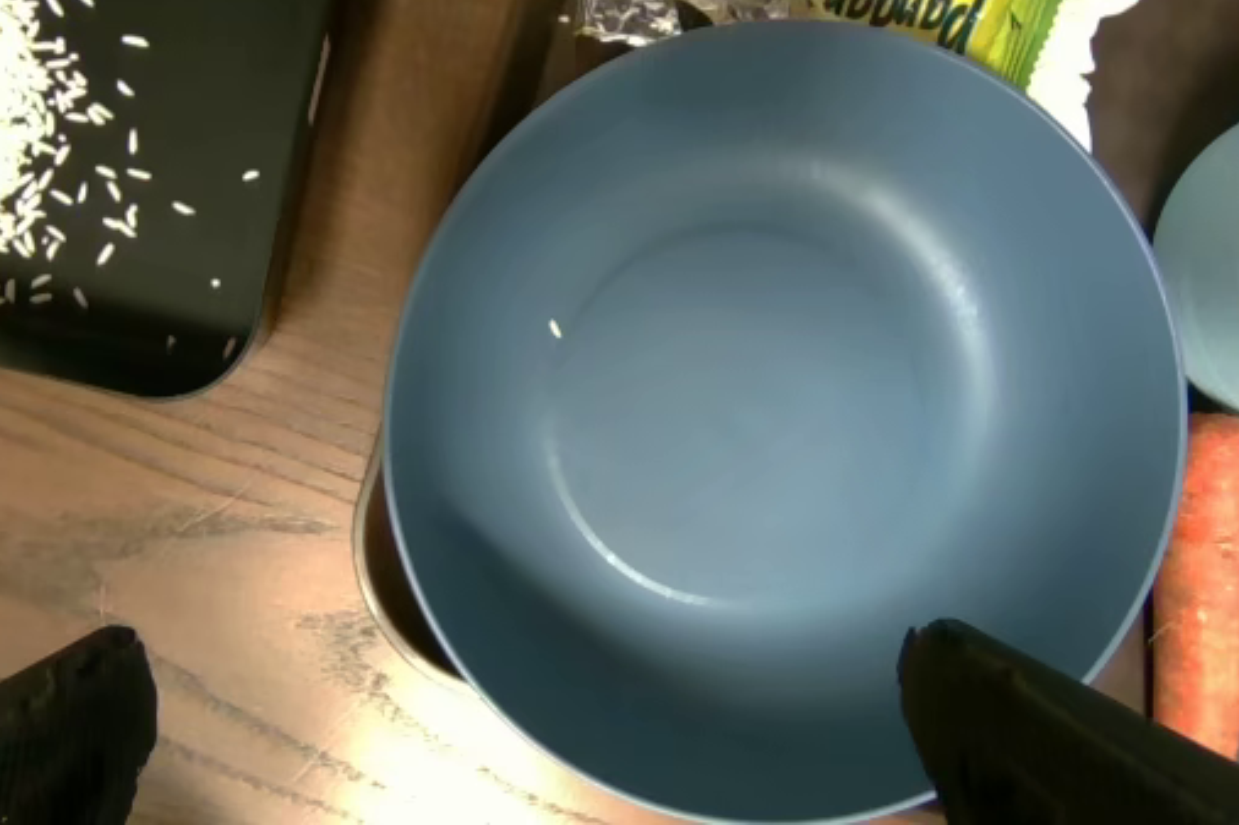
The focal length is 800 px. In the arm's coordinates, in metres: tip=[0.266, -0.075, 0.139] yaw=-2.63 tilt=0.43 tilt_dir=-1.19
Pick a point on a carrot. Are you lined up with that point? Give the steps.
Carrot: pixel (1210, 591)
Spot straight below the gripper: (490, 489)
Error right in the picture ≈ 0.209 m
Error up in the picture ≈ -0.027 m
Picture right, in the arm's axes = (cos(yaw), sin(yaw)) = (cos(-2.63), sin(-2.63)) = (-0.872, -0.490)
Picture up, in the arm's axes = (-sin(yaw), cos(yaw)) = (0.490, -0.872)
Move = error right · picture right + error up · picture up = 0.209 · (-0.872, -0.490) + (-0.027) · (0.490, -0.872) = (-0.195, -0.079) m
Target = tip + move = (0.266, -0.075) + (-0.195, -0.079) = (0.071, -0.154) m
Length of the move = √((-0.195)² + (-0.079)²) = 0.210 m
Lined up (within 0.02 m)? 0.210 ≥ 0.02, so no
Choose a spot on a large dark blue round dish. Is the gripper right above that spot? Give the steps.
Large dark blue round dish: pixel (787, 397)
Spot straight below the gripper: (490, 489)
Error right in the picture ≈ 0.091 m
Error up in the picture ≈ 0.027 m
Picture right, in the arm's axes = (cos(yaw), sin(yaw)) = (cos(-2.63), sin(-2.63)) = (-0.872, -0.490)
Picture up, in the arm's axes = (-sin(yaw), cos(yaw)) = (0.490, -0.872)
Move = error right · picture right + error up · picture up = 0.091 · (-0.872, -0.490) + 0.027 · (0.490, -0.872) = (-0.066, -0.068) m
Target = tip + move = (0.266, -0.075) + (-0.066, -0.068) = (0.200, -0.143) m
Length of the move = √((-0.066)² + (-0.068)²) = 0.095 m
Lined up (within 0.02 m)? 0.095 ≥ 0.02, so no
